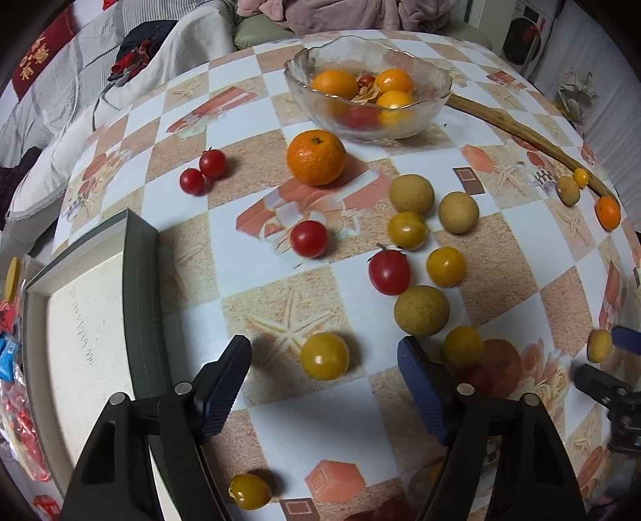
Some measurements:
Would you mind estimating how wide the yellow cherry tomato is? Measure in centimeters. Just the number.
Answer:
2.3
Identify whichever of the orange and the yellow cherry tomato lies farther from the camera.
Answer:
orange
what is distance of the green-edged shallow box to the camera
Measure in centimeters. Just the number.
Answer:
11.2
